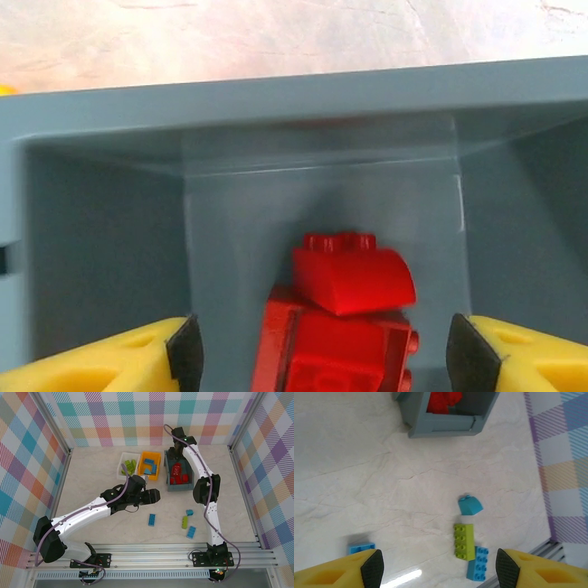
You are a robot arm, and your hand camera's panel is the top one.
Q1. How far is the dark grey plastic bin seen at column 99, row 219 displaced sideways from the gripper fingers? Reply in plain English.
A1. The left/right displacement of the dark grey plastic bin seen at column 99, row 219 relative to the tool tip is 63 mm to the left.

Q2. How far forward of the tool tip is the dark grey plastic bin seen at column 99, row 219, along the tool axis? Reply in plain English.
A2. Only counting the approach direction, the dark grey plastic bin seen at column 99, row 219 is forward of the fingertip plane by 38 mm.

